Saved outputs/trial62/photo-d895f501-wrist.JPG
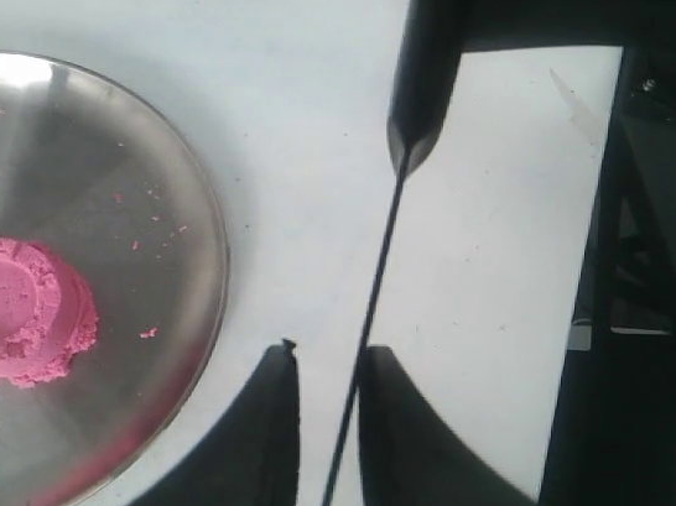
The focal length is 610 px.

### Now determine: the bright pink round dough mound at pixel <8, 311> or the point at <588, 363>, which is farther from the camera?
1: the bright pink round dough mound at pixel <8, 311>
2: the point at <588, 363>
2

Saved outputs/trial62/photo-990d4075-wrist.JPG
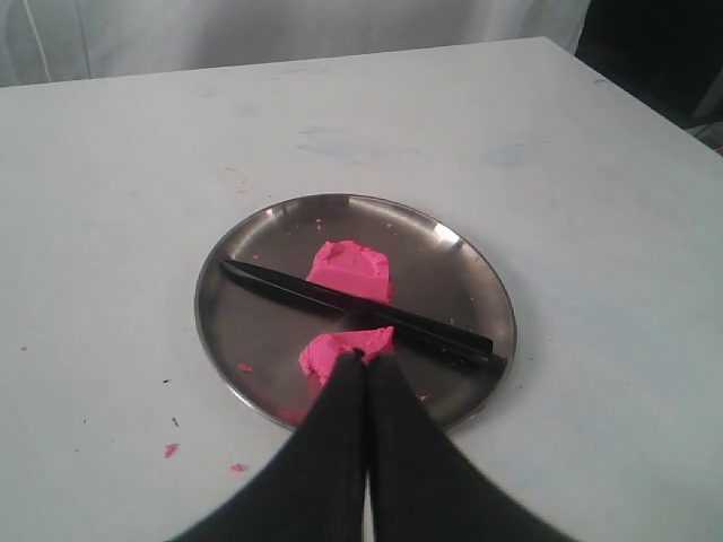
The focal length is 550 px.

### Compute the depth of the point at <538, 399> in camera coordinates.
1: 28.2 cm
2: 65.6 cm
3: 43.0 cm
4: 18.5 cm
3

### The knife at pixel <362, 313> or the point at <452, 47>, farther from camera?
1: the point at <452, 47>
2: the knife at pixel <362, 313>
1

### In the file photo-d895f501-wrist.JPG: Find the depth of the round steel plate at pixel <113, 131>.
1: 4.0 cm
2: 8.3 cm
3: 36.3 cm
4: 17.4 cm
3

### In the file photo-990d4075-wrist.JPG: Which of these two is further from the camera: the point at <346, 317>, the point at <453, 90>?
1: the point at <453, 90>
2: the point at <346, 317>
1

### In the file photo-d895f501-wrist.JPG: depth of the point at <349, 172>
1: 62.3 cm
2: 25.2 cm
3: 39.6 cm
3

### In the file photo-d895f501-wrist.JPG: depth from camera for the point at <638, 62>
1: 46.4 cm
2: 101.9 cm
1

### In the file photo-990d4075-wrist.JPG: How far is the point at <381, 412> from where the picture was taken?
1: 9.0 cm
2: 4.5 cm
1

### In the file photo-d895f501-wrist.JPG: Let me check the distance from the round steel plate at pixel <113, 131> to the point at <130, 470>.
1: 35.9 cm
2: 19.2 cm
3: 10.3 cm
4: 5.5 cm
2

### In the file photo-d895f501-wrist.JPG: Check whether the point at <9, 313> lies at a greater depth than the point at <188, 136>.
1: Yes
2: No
2

